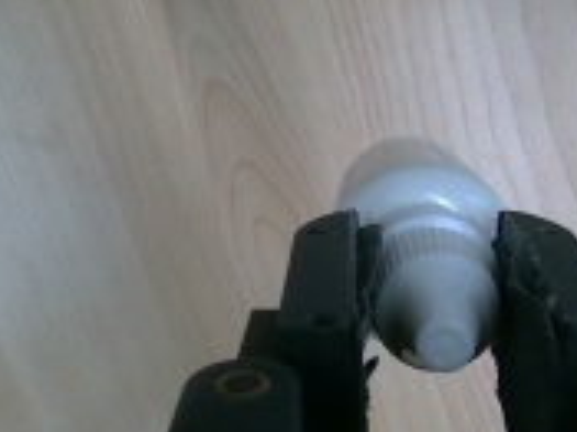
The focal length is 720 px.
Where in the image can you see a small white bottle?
[423,262]

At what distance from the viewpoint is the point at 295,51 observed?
0.249 m

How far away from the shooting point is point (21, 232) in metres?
0.266

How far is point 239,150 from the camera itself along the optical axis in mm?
257

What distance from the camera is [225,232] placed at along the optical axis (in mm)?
264

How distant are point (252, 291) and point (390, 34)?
0.105 m

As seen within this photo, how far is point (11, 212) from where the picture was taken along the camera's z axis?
0.867 ft

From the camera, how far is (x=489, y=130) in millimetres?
253

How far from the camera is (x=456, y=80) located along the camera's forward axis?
0.250 m

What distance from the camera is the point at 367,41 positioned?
0.813 ft

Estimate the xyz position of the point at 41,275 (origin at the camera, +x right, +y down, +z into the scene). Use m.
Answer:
(-0.088, 0.022, 0.269)

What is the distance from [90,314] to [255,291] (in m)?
0.061

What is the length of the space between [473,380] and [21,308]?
17.1 cm

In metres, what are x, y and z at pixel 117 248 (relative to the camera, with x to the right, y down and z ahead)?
(-0.061, 0.012, 0.266)

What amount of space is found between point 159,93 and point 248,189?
4.5 centimetres
